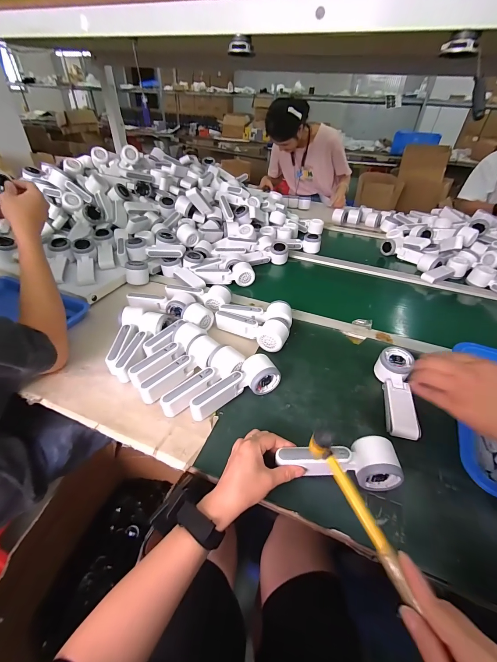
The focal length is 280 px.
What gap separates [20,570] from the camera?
63.8cm

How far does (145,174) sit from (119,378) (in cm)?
78.3

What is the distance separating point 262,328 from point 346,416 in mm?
237

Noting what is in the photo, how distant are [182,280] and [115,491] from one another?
0.738 m

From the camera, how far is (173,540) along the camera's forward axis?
1.057 feet

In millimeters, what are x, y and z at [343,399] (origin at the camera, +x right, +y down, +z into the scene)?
(173, 125, 512)

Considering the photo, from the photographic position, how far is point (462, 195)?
1.543 metres

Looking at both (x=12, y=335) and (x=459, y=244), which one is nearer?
(x=12, y=335)

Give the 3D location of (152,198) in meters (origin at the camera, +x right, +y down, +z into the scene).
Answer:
(-0.349, -0.480, 1.019)

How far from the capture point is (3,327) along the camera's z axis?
43.6cm

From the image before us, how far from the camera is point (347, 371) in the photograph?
1.862ft

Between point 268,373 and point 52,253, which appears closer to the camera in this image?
point 268,373

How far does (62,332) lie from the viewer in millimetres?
529

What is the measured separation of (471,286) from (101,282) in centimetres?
108.0

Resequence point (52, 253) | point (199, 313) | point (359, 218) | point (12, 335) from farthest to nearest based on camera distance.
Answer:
point (359, 218), point (52, 253), point (199, 313), point (12, 335)

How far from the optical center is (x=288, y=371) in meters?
0.556

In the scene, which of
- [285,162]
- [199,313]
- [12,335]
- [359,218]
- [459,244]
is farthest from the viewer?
[285,162]

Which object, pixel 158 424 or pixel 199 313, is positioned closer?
pixel 158 424

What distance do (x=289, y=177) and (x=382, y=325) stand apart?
3.882 feet

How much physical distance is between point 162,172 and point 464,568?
126.9cm

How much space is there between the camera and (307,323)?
0.674 metres

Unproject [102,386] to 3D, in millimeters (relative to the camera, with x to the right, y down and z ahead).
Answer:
(-268, 102, 514)

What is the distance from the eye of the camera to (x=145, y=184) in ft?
3.275
